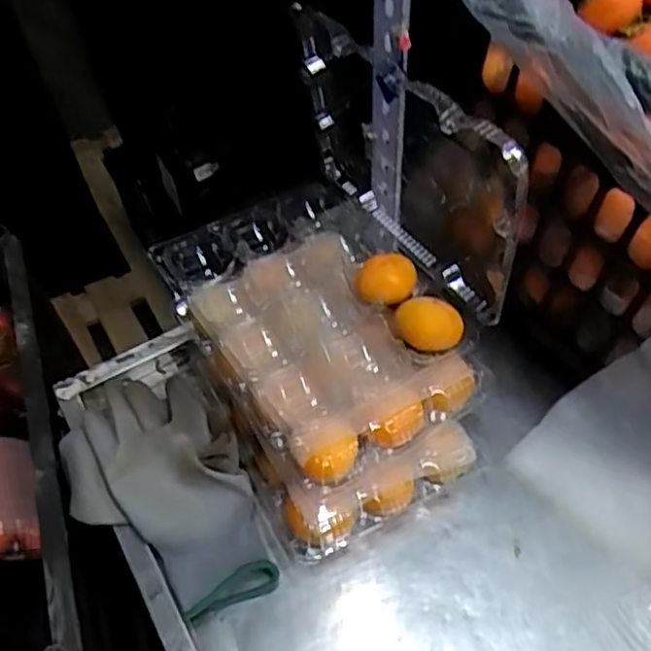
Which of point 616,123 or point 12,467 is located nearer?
point 616,123

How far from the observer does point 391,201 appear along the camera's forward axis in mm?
583

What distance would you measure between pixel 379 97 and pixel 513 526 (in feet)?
1.13

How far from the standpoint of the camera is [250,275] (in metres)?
0.56

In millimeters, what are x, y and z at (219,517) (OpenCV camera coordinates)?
(-80, 145, 523)

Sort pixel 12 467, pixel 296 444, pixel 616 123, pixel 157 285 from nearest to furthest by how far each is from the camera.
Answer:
pixel 616 123, pixel 296 444, pixel 12 467, pixel 157 285

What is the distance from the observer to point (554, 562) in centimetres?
52.1

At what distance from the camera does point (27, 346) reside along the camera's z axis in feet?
2.05

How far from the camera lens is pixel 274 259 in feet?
1.89

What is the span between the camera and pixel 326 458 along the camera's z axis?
0.48 metres

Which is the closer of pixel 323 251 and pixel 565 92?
pixel 565 92

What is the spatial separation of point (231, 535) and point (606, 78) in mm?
394

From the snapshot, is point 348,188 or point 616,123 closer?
point 616,123

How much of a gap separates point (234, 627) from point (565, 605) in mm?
239

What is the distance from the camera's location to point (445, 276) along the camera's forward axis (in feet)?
1.75

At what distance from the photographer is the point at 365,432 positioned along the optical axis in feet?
1.60

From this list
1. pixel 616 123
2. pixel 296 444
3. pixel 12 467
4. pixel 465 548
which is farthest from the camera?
pixel 12 467

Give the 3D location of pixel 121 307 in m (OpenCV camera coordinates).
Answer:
(-0.459, -0.041, 1.563)

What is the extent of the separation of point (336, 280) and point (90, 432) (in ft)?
0.77

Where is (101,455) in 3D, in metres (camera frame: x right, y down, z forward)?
(-0.176, 0.102, 0.546)

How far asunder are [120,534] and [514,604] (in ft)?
0.96

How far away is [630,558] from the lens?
0.52 metres

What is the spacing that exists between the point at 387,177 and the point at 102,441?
316 mm
